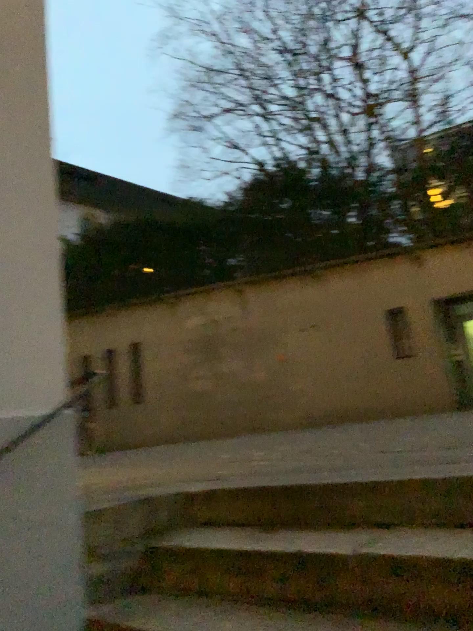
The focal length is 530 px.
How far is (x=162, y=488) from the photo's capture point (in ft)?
7.62

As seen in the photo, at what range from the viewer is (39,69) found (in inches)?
86.9

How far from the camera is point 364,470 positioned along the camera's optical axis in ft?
6.91

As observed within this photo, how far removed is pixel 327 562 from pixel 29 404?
114 cm

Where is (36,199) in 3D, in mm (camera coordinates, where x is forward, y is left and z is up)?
(2061, 776, 427)

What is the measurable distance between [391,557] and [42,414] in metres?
1.24

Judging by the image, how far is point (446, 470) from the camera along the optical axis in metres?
1.78

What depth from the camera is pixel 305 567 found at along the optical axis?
1728mm

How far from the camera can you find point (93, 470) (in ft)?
8.23

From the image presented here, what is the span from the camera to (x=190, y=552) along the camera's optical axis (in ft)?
6.74

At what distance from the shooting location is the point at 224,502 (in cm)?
220

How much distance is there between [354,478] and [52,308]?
1295 mm

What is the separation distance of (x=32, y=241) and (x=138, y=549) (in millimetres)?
1225

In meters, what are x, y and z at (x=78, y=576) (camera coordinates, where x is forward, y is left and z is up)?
(1.90, 0.56, -0.97)

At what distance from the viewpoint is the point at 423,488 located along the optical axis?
69.6 inches

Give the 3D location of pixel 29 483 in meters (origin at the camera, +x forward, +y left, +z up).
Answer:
(1.85, 0.72, -0.61)

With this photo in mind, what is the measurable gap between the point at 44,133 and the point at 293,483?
1.71 meters
